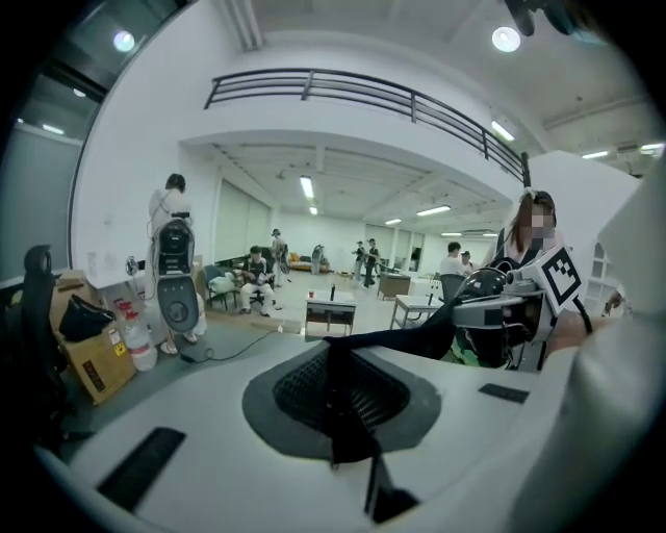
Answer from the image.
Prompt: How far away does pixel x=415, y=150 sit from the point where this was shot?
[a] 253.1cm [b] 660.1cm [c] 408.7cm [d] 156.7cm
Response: [d]

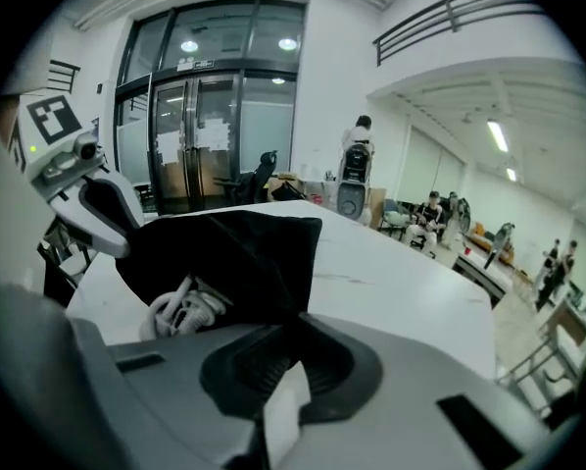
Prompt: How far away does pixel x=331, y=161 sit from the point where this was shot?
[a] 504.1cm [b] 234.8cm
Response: [b]

